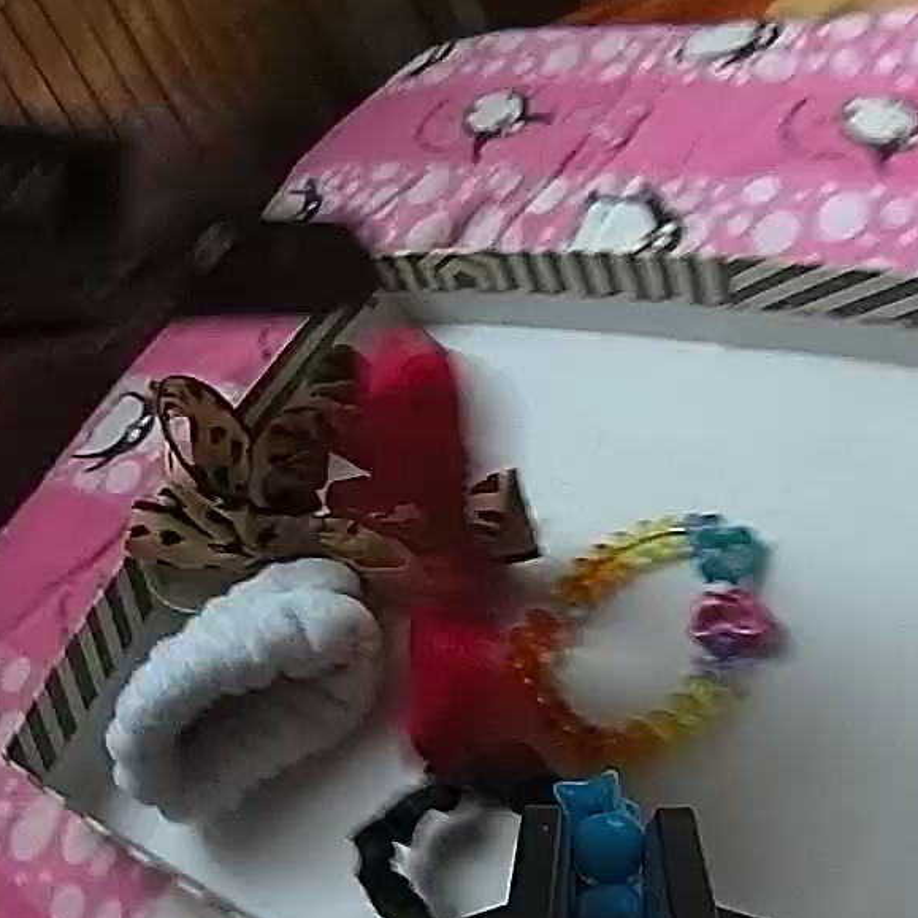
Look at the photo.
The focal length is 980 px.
Is the width of the white fluffy scrunchie at (244, 688) under 120 mm?
A. No B. Yes

B

Compared with the white fluffy scrunchie at (244, 688), is the black scrunchie at (419, 863) on the right or the left in the picture?
A. left B. right

B

The leopard bow at (237, 482) is fixed in place; which horizontal direction should the black scrunchie at (419, 863) be shifted to reach it?
A. left B. right

A

which way does the leopard bow at (237, 482) move in the image to get to the white fluffy scrunchie at (244, 688), up or down?
A. up B. down

B

In this photo, which way must the black scrunchie at (419, 863) travel vertically to reach the leopard bow at (237, 482): up or down?
A. down B. up

B

